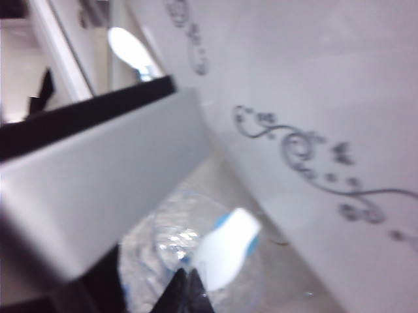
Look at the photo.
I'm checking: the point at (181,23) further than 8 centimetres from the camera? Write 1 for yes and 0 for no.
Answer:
1
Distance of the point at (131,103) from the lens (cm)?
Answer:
7 centimetres.
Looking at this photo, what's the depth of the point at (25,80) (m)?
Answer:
Looks like 1.17 metres.
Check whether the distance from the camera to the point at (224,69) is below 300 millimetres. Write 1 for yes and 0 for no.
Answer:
1
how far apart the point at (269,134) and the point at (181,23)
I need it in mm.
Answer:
Close to 74 millimetres.
